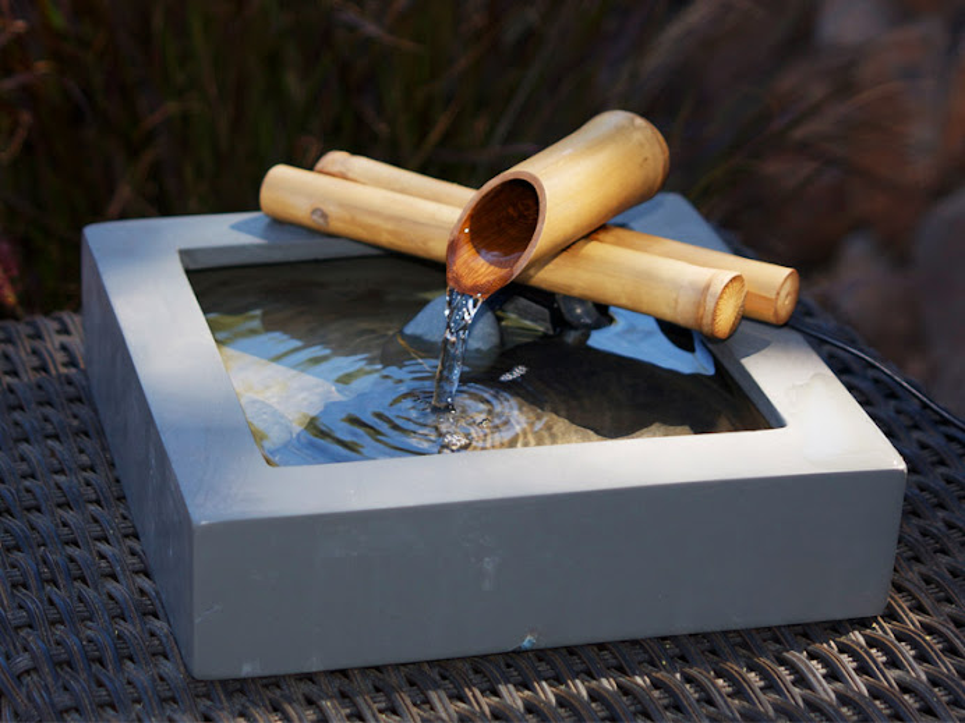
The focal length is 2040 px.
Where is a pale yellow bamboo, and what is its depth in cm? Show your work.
Pixel: (755, 272)
Edge pixels: (320, 159), (796, 293)
Apparent size = sqrt((796 - 320)^2 + (293 - 159)^2) = 495 px
Actual size ≈ 22.4 cm
Distance from the camera = focal length * actual size / apparent size = 2040 * 22.4 / 495 = 92.3 cm
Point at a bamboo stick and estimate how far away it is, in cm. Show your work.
Pixel: (552, 275)
Edge pixels: (264, 187), (741, 308)
Apparent size = sqrt((741 - 264)^2 + (308 - 187)^2) = 492 px
Actual size ≈ 21.9 cm
Distance from the camera = focal length * actual size / apparent size = 2040 * 21.9 / 492 = 90.8 cm
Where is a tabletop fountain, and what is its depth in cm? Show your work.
Pixel: (551, 452)
Edge pixels: (94, 385), (902, 463)
Apparent size = sqrt((902 - 94)^2 + (463 - 385)^2) = 812 px
Actual size ≈ 33.3 cm
Distance from the camera = focal length * actual size / apparent size = 2040 * 33.3 / 812 = 83.7 cm
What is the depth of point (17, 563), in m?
0.83
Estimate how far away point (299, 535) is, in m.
0.76
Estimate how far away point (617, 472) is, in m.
0.79
